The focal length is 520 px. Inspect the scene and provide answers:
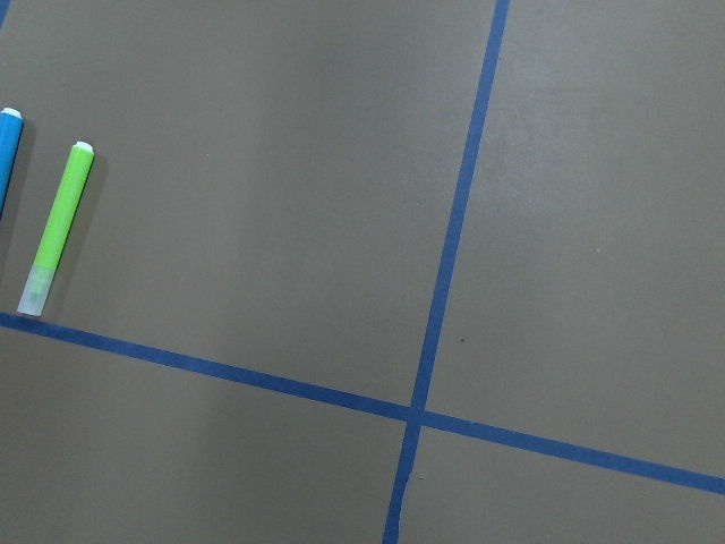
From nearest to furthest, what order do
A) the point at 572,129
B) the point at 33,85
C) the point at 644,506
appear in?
1. the point at 644,506
2. the point at 572,129
3. the point at 33,85

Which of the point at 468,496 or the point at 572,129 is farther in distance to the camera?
the point at 572,129

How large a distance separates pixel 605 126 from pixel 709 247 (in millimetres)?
113

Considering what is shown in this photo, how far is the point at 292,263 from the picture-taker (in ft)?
1.25

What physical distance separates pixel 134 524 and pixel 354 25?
0.40 meters

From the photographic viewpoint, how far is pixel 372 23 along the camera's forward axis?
1.344 feet

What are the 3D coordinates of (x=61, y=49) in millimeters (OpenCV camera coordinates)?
(-243, -178, 421)

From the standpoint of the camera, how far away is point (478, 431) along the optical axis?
35.3 centimetres

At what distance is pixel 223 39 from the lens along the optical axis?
414 millimetres

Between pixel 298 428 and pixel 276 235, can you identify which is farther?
pixel 276 235

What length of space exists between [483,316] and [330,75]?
0.22 metres

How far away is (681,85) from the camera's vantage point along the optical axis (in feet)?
1.27

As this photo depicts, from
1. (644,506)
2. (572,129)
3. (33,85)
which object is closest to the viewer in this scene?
(644,506)

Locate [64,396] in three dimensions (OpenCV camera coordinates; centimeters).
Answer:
(-21.4, 9.0, 37.3)

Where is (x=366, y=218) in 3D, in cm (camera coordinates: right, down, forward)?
(0.3, -3.8, 38.4)

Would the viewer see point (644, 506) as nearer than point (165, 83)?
Yes

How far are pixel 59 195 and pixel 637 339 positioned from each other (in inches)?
16.80

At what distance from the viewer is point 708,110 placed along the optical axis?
38.2cm

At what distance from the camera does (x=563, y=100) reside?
39.1 centimetres

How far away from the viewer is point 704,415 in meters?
0.35

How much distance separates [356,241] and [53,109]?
26.4 centimetres

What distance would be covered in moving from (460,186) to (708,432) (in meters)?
0.23

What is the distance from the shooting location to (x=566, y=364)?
35.8 centimetres
